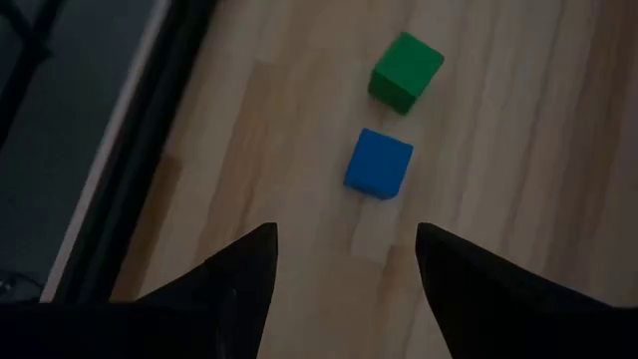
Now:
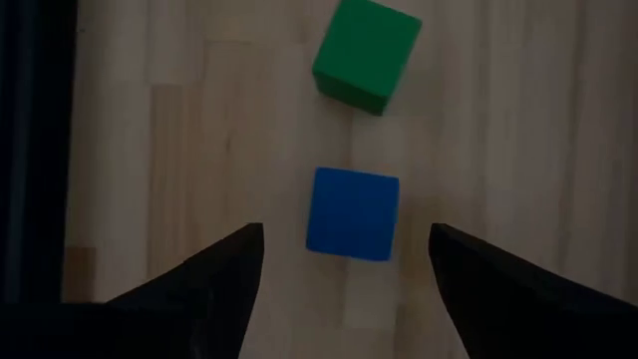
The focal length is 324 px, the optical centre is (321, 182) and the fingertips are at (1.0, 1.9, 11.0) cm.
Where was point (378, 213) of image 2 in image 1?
[396, 162]
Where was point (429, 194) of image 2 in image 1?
[428, 169]
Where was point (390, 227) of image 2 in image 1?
[402, 172]
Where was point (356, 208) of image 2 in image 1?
[383, 157]
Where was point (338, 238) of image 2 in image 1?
[367, 174]
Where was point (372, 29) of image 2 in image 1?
[414, 55]
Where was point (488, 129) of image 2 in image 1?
[475, 135]
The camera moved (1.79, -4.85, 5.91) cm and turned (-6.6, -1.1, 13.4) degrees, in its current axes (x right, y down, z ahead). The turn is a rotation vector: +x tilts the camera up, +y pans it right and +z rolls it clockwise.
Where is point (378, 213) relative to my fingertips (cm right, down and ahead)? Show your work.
Match in image 1: (396, 162)
Lens distortion: small
Without the rotation = (396, 162) rotated by (6.6, 1.1, -13.4) degrees = (393, 106)
Parallax in y = 106 - 213 = -107 px
Pixels from centre = 106 - 182 = -76 px
Depth = (focal length × move down - pixels from centre × move ahead) / parallax = (324 × (-4.85) - (-76) × 5.91) / (-107) = (-1571.4 - (-449.16)) / (-107) = -1122.24 / (-107) = 10.5 cm
Right of the camera = (x - centre x) × depth / focal length = (378 - 321) × 10.5 / 324 = 1.8 cm
Down from the camera = (y - centre y) × depth / focal length = (213 - 182) × 10.5 / 324 = 1.0 cm
From the fingertips = (right, down, depth) - fingertips = (1.8, 1.0, 10.5) - (1.0, 1.9, 11.0) = (0.8, -0.9, -0.5) cm
Would closing now pinch that exact spot? yes
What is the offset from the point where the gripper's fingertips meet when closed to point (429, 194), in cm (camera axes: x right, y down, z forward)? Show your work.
Match in image 1: (428, 169)
Lens distortion: small
Without the rotation = (428, 169) rotated by (6.6, 1.1, -13.4) degrees = (426, 106)
Parallax in y = 106 - 194 = -88 px
Pixels from centre = 106 - 182 = -76 px
Depth = (focal length × move down - pixels from centre × move ahead) / parallax = (324 × (-4.85) - (-76) × 5.91) / (-88) = (-1571.4 - (-449.16)) / (-88) = -1122.24 / (-88) = 12.8 cm
Right of the camera = (x - centre x) × depth / focal length = (429 - 321) × 12.8 / 324 = 4.3 cm
Down from the camera = (y - centre y) × depth / focal length = (194 - 182) × 12.8 / 324 = 0.5 cm
From the fingertips = (right, down, depth) - fingertips = (4.3, 0.5, 12.8) - (1.0, 1.9, 11.0) = (3.3, -1.4, 1.8) cm
Would closing now pinch that exact spot? no
